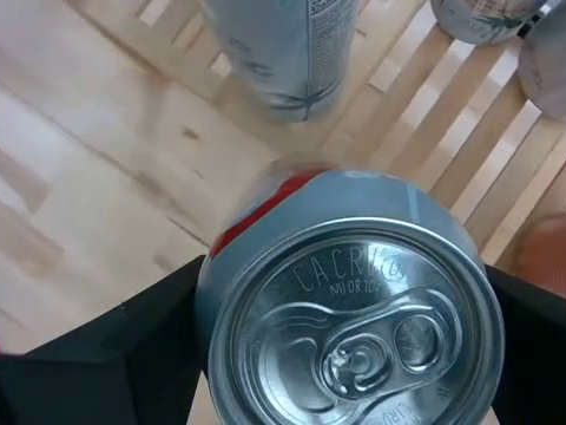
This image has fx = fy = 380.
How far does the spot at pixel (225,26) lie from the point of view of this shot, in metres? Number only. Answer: 0.115
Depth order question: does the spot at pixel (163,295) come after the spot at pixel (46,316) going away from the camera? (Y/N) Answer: N
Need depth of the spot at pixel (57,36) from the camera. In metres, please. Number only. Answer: 0.411
